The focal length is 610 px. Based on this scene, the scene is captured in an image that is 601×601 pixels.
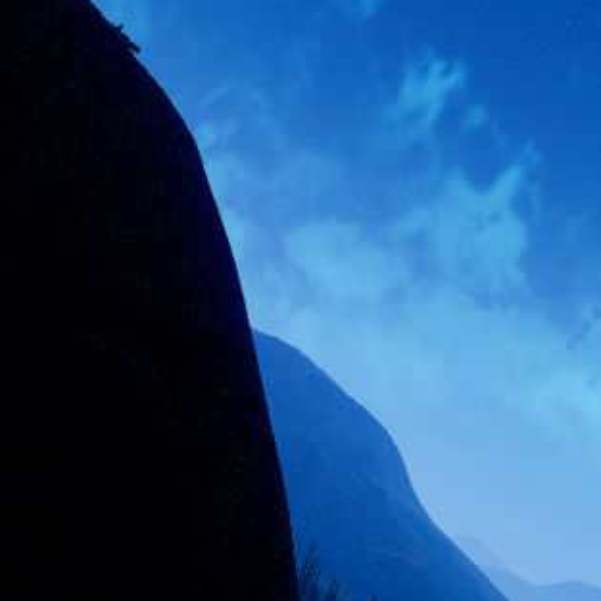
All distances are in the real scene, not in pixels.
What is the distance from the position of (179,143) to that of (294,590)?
990 cm

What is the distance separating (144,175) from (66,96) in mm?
2334

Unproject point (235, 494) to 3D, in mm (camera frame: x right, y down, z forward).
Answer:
(-1085, 3094, 11189)

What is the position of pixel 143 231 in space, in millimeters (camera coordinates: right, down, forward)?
(-3323, -1603, 13088)

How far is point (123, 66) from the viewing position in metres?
14.6

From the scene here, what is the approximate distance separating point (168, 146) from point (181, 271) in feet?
10.3

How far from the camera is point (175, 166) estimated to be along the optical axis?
1445 cm

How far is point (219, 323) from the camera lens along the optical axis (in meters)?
13.7

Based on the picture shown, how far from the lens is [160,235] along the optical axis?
13.5 meters

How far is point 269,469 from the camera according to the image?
1257 centimetres

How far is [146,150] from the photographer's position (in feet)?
45.6

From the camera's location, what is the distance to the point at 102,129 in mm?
13306

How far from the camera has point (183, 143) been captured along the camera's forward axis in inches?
587

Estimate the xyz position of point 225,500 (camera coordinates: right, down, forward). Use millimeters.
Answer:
(-1212, 3100, 10904)

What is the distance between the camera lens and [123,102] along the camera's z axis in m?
14.0
